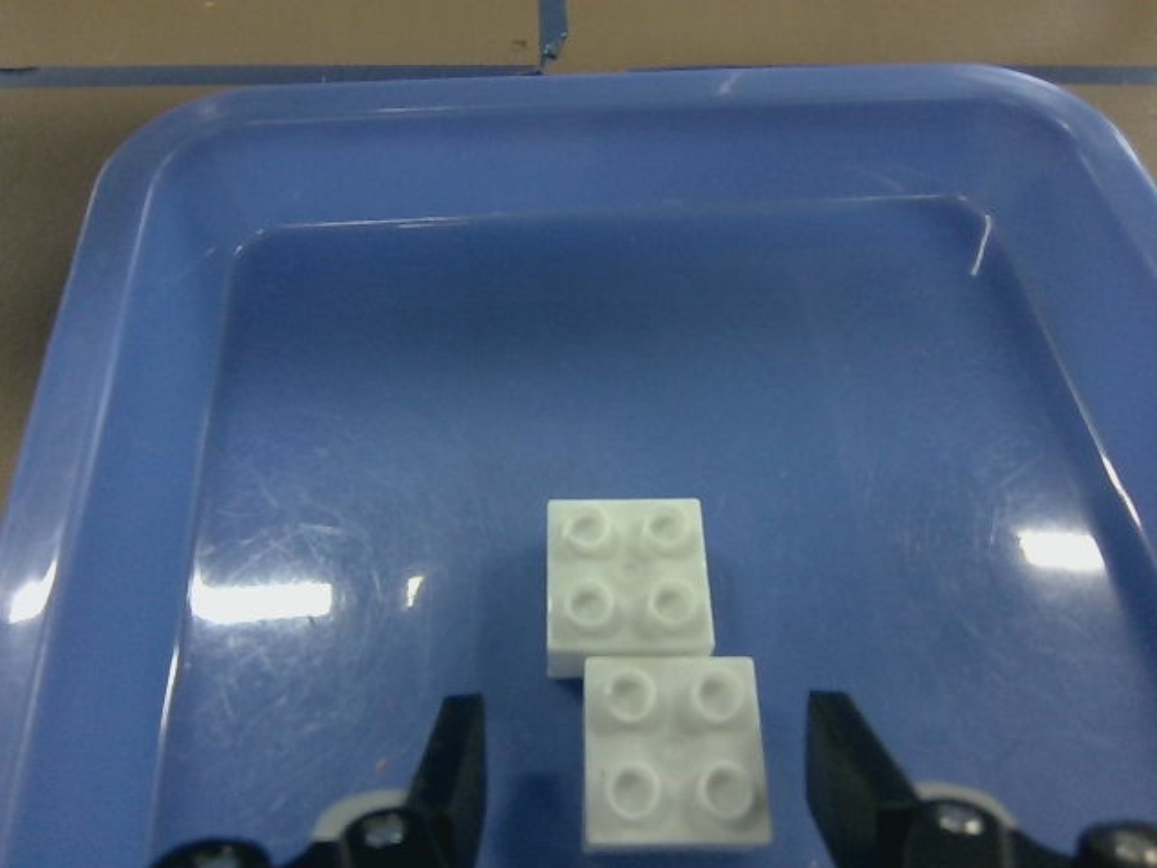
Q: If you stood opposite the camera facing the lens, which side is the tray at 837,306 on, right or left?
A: left
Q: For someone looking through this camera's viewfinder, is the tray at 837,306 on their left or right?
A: right
